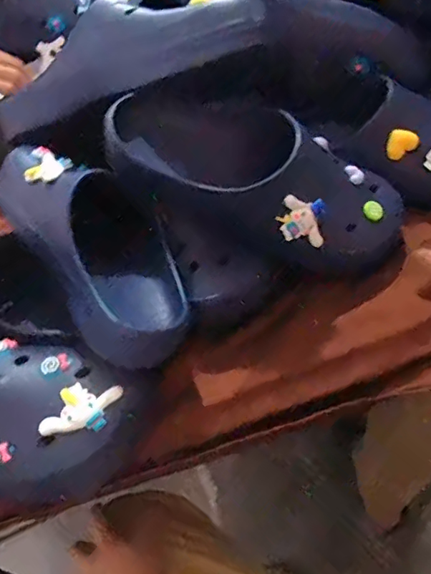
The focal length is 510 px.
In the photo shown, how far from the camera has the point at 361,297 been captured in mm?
469

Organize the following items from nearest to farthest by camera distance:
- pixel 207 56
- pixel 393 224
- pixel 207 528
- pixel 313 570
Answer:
pixel 207 56, pixel 393 224, pixel 207 528, pixel 313 570

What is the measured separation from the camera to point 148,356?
0.462m

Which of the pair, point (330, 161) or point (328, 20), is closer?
point (330, 161)

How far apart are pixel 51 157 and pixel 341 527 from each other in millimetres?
840

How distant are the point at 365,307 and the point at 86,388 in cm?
25.5

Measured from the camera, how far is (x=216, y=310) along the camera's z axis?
476 millimetres

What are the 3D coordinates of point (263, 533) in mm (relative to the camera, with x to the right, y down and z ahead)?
(91, 463, 991)

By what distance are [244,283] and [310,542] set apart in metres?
0.701

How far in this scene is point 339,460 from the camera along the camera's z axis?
98.4 cm

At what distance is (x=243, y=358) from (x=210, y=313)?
52 mm

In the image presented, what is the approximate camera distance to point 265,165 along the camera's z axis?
43.5cm

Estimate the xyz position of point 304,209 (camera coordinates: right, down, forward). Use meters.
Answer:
(0.075, -0.066, 0.422)

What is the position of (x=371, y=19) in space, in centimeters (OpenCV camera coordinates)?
(16.0, -27.5, 50.1)

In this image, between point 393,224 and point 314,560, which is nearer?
point 393,224

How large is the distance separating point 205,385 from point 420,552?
2.234 ft

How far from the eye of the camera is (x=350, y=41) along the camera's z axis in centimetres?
50.8

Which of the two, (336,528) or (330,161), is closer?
(330,161)

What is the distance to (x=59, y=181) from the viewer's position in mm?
435

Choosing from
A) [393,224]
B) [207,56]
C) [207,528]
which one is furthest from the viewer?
[207,528]

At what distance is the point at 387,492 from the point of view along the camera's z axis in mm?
940

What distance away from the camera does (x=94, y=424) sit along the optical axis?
394mm

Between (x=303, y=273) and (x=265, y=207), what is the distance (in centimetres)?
7.3
